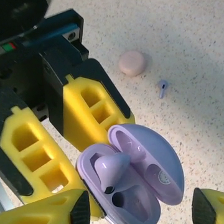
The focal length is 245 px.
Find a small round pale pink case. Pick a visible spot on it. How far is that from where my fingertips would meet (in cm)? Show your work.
Where the fingertips would meet: pixel (140, 200), depth ≈ 9.3 cm
Small round pale pink case: pixel (132, 62), depth ≈ 42.6 cm
Forward = object depth - fingertip depth = 42.6 - 9.3 = 33.3 cm
Right of the fingertips ≈ -1.0 cm
Down from the fingertips ≈ -11.8 cm
Distance = √(forward² + right² + down²) = √(33.3² + (-1.0)² + (-11.8)²) = 35.3 cm
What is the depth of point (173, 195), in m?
0.111
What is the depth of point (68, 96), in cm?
12.4
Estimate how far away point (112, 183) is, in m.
0.111
